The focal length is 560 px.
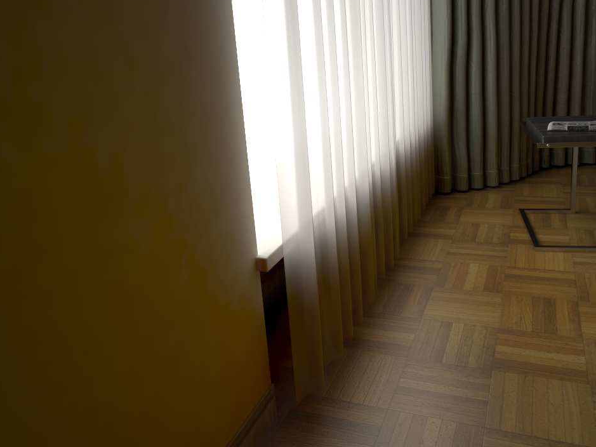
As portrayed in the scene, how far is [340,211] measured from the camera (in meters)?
1.75

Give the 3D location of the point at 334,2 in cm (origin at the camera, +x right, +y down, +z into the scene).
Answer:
(11, -67, 165)

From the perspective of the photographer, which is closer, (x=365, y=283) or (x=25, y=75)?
(x=25, y=75)

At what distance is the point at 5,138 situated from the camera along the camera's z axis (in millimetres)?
748

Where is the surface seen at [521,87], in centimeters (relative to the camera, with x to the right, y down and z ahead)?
(139, -84, 340)

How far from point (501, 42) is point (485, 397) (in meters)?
2.34

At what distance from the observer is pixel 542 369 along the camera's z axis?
5.63 ft

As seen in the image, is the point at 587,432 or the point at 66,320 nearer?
the point at 66,320

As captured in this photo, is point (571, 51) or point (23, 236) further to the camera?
point (571, 51)

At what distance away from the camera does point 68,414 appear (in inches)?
35.4

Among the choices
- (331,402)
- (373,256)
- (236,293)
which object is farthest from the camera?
(373,256)

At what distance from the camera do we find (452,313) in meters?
2.07

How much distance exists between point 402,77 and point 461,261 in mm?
852

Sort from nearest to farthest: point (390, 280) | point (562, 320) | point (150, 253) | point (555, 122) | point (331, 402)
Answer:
1. point (150, 253)
2. point (331, 402)
3. point (562, 320)
4. point (390, 280)
5. point (555, 122)

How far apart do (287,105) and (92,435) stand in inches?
32.5

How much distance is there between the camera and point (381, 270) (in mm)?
2281

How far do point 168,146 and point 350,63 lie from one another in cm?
94

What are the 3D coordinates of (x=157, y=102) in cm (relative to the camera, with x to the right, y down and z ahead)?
(-26, -23, 104)

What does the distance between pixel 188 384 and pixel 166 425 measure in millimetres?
91

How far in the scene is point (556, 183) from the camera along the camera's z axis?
346 cm

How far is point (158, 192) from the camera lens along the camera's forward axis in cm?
106

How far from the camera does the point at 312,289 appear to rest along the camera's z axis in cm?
154

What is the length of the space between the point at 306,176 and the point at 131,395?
2.21 feet
